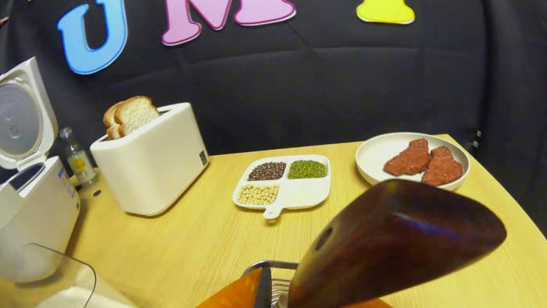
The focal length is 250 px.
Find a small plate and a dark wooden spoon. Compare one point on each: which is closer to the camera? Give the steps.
Small plate: at (304, 192), depth ≈ 36.8 cm
Dark wooden spoon: at (411, 231), depth ≈ 4.8 cm
Comparison: 4.8 < 36.8
Closer: dark wooden spoon
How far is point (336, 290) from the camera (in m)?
0.065
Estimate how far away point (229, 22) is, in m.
0.509
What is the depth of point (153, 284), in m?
0.245
